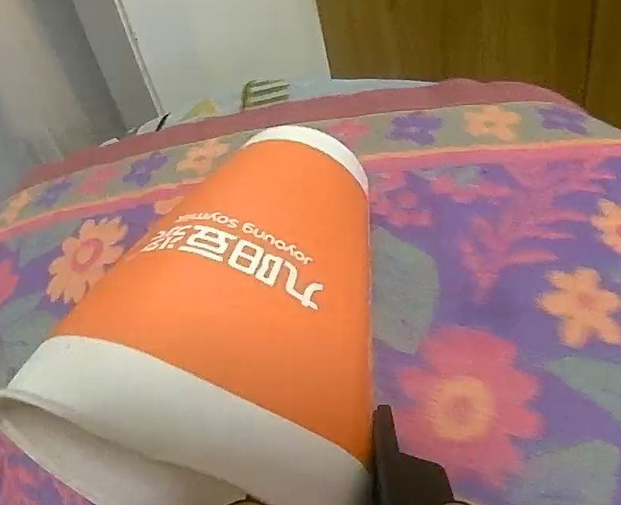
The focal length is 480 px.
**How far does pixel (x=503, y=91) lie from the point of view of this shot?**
Approx. 23.7 cm.

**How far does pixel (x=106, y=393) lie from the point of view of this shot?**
Approx. 7.3 cm.

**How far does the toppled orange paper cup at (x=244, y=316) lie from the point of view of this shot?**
Approx. 9.1 cm.

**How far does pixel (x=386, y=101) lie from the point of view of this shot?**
Approx. 25.2 cm.

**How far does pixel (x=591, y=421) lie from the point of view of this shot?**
Approx. 11.4 cm.

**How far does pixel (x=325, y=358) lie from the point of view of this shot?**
Approx. 9.6 cm.

